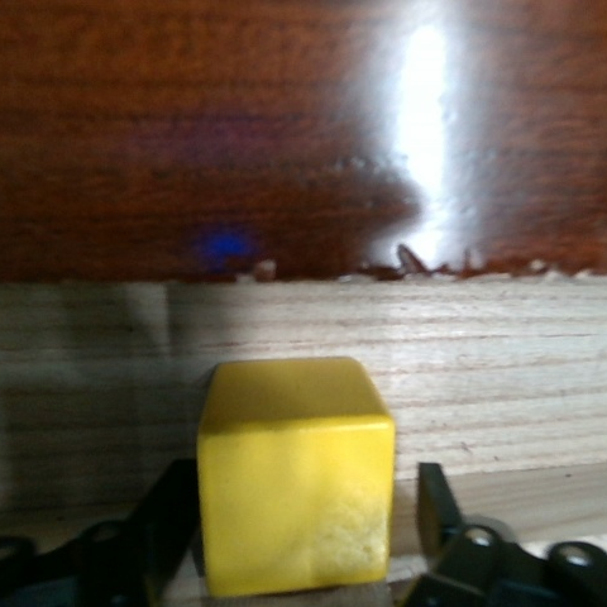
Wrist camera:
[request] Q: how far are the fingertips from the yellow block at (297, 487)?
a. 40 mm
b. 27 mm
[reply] a
